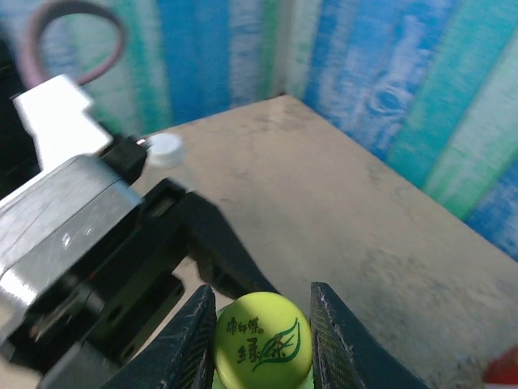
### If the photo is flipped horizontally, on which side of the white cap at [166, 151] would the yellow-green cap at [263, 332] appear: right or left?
Left.

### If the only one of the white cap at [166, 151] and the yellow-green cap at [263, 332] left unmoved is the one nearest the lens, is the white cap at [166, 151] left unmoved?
No.

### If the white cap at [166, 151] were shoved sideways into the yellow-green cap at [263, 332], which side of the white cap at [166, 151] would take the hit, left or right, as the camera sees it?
Right.

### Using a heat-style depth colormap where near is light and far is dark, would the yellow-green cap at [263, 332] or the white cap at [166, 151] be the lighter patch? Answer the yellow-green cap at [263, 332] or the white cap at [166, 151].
The yellow-green cap.

